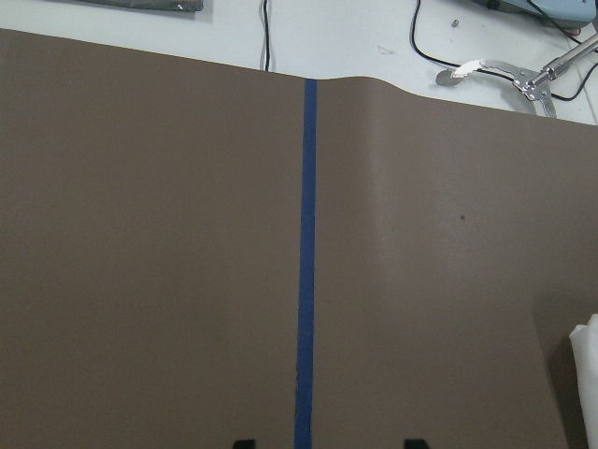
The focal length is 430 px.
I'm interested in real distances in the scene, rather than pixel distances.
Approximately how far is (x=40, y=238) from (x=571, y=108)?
62.6cm

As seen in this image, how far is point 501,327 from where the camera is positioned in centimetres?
29.7

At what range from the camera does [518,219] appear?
342 mm

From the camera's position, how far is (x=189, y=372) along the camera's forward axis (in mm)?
248

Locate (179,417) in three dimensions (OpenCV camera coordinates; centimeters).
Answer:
(-6.5, 10.4, 23.7)

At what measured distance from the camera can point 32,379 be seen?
23.2cm

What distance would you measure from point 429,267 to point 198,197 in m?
0.168

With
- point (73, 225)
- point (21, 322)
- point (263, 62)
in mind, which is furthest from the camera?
point (263, 62)

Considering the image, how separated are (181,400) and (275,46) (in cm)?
42.2

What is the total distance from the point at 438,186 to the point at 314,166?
100 mm

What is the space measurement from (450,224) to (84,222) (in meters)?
0.255

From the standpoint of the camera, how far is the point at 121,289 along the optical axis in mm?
261

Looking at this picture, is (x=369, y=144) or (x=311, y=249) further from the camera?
(x=369, y=144)

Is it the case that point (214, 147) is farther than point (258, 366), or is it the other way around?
point (214, 147)

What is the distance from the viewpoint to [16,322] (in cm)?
24.2

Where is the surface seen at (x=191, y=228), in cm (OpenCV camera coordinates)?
(-7.1, 0.1, 28.6)

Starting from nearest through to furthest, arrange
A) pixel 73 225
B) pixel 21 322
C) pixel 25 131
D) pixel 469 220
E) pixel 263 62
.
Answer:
1. pixel 21 322
2. pixel 73 225
3. pixel 25 131
4. pixel 469 220
5. pixel 263 62

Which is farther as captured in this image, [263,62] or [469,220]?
[263,62]

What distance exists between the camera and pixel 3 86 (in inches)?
12.05

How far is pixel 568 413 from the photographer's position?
28.0 centimetres

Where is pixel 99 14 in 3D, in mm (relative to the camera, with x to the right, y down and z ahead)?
(-225, -239, 486)

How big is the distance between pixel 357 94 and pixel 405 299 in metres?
0.175

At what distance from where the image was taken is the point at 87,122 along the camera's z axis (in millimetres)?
306
